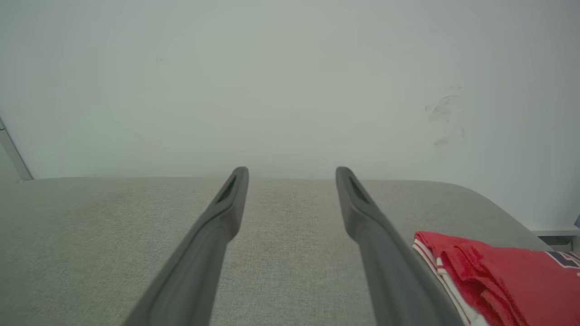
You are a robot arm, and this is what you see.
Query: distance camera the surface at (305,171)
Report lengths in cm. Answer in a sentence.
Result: Seen from the camera, the surface at (305,171) lies at a depth of 66.1 cm.
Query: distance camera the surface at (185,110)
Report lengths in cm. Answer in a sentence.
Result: Seen from the camera, the surface at (185,110) lies at a depth of 62.5 cm.
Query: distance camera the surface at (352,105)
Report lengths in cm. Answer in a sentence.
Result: Seen from the camera, the surface at (352,105) lies at a depth of 57.6 cm.
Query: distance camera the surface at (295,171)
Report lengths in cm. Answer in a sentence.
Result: Seen from the camera, the surface at (295,171) lies at a depth of 66.5 cm.
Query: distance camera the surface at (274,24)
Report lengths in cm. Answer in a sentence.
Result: Seen from the camera, the surface at (274,24) lies at a depth of 52.2 cm.
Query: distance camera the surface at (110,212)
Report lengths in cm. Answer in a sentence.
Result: Seen from the camera, the surface at (110,212) lies at a depth of 36.9 cm.
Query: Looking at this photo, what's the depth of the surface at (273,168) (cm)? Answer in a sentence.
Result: The distance between the camera and the surface at (273,168) comes out to 66.7 cm.
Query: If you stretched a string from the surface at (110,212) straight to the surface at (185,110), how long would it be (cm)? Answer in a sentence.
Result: As the crow flies, the surface at (110,212) to the surface at (185,110) is 34.4 cm.
